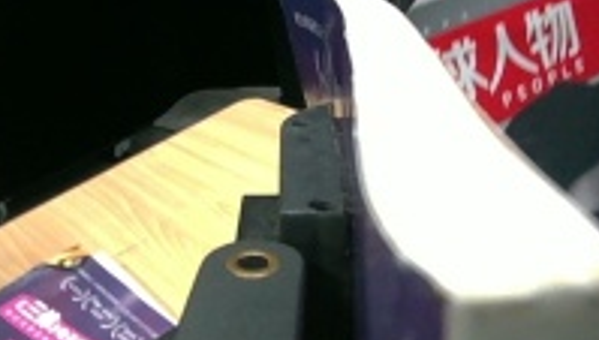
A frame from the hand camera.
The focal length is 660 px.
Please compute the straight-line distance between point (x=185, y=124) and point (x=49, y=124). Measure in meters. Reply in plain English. Between point (x=185, y=124) and point (x=49, y=124), the distance is 0.44 metres.
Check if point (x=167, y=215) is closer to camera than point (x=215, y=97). Yes.
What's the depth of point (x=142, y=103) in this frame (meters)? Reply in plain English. The scene depth at point (x=142, y=103) is 1.87 metres.
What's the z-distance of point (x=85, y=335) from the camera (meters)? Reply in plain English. From where the picture was taken, point (x=85, y=335) is about 0.48 metres away.
